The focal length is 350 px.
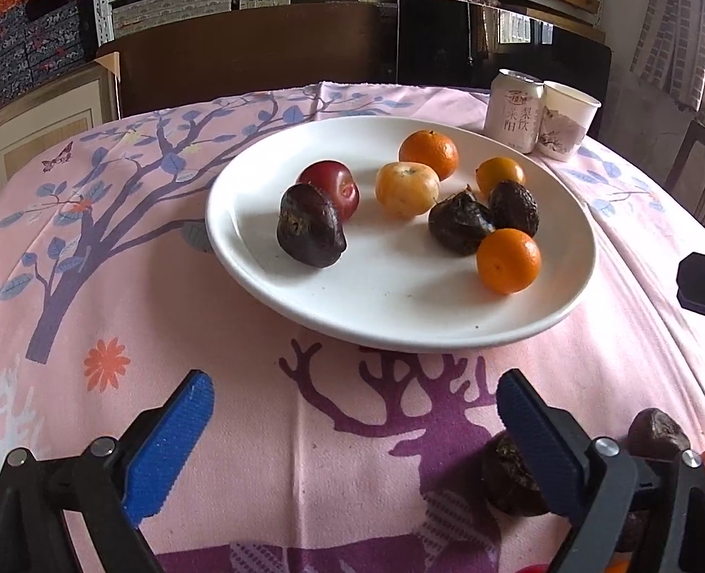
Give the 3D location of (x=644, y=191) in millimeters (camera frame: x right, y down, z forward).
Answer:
(341, -108, 292)

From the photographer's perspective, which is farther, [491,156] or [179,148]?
[179,148]

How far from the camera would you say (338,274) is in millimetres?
193

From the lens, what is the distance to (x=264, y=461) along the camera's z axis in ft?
0.417

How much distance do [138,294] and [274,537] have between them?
0.155 m

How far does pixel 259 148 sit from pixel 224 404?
0.630ft

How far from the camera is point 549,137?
0.334 metres

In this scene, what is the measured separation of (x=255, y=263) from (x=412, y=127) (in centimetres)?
21.0

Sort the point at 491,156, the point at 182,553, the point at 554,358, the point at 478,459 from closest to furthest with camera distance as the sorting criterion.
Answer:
1. the point at 182,553
2. the point at 478,459
3. the point at 554,358
4. the point at 491,156

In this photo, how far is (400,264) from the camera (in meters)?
0.201

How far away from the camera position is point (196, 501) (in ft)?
0.365

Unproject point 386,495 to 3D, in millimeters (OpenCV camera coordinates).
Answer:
(13, 82, 119)

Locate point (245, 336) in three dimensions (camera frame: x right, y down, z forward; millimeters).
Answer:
(-54, 25, 169)

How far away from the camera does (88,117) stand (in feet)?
2.417

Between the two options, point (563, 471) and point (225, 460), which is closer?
point (563, 471)

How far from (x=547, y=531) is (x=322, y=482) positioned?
0.321ft

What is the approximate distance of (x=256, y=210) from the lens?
0.738ft

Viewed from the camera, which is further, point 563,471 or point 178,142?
point 178,142

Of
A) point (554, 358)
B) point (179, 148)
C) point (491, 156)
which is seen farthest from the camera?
point (179, 148)

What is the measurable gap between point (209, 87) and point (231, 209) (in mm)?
928

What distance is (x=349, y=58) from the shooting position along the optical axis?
91.1 centimetres

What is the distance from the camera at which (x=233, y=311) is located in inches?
7.10

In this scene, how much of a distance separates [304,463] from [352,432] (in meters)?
0.024
